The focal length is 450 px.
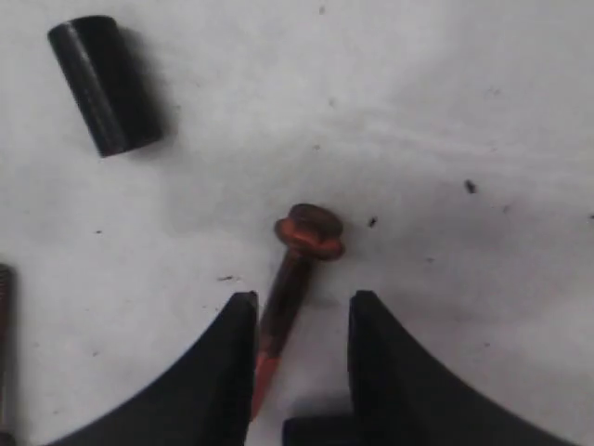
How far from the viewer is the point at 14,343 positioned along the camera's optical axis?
0.158m

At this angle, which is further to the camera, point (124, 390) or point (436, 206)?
point (124, 390)

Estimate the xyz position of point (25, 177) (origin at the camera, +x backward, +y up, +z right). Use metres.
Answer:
(-0.143, 0.008, -0.085)

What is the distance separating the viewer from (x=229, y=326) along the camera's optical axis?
9.9cm

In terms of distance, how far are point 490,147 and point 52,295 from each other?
5.67 inches

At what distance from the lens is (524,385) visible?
0.142 m

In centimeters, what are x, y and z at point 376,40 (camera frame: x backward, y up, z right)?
(-12.4, 4.4, 2.1)

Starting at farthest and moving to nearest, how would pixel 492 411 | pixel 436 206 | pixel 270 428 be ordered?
1. pixel 270 428
2. pixel 436 206
3. pixel 492 411

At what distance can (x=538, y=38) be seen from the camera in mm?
120

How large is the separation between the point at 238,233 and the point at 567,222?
9.5 cm

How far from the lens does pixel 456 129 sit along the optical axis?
0.127 m

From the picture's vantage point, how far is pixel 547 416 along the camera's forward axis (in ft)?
0.470

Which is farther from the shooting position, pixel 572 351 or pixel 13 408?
pixel 13 408

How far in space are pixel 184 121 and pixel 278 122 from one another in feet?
0.092

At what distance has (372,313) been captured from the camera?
10.9 cm

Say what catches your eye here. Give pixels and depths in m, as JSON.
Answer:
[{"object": "copper bolt", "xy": [295, 269], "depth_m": 0.137}]

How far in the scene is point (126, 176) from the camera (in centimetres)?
13.9

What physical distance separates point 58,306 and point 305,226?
0.089 metres
